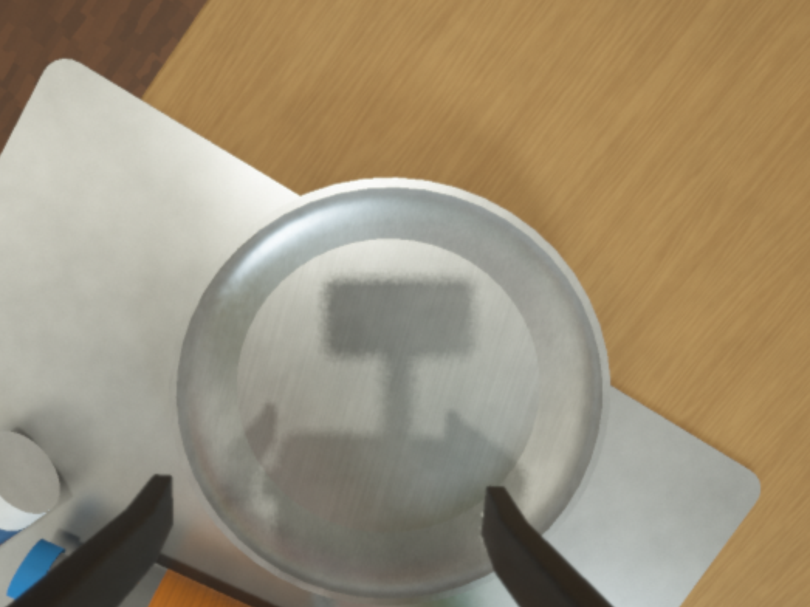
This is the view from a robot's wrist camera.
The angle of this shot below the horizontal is 80°.
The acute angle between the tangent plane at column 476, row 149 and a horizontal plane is 0°.
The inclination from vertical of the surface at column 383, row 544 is 70°.
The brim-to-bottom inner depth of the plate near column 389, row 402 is 0.020 m.
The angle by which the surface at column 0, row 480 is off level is 89°.
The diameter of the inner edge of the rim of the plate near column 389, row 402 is 0.216 m.
